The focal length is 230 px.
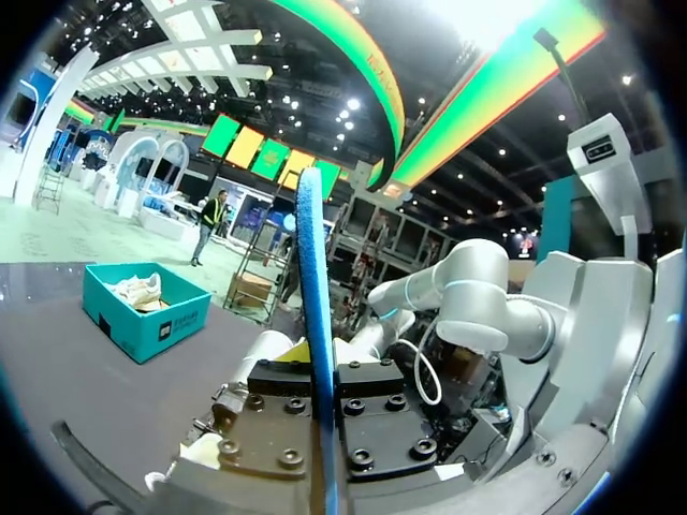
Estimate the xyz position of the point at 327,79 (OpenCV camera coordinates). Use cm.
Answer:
(-17.3, -389.4, 389.1)

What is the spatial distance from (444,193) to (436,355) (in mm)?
5564

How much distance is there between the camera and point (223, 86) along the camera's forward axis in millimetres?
4412

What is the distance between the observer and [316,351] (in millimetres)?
79

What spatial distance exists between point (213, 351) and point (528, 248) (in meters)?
7.975

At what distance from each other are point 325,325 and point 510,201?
24.021 feet

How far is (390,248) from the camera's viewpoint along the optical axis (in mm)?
2332

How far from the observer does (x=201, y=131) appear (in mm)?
5455

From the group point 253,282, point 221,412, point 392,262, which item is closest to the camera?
point 221,412

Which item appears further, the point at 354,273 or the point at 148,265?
the point at 354,273

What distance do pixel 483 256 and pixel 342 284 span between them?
2053mm

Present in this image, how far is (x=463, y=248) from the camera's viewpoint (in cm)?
34.6

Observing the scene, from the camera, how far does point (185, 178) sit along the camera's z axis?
5.332 meters

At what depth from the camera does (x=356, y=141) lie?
5.811 m

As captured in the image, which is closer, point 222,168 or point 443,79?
point 443,79

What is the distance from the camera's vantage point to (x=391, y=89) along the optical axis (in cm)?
351.0

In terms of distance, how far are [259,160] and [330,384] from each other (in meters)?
7.192

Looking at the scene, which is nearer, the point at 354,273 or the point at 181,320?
the point at 181,320

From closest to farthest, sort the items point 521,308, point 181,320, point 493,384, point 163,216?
1. point 521,308
2. point 181,320
3. point 493,384
4. point 163,216

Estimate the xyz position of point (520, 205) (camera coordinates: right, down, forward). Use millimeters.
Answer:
(5374, -1500, 4891)

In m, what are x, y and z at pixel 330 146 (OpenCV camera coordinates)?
(-0.177, -3.407, 6.444)

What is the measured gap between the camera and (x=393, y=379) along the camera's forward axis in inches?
2.90

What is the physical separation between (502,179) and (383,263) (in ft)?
16.097
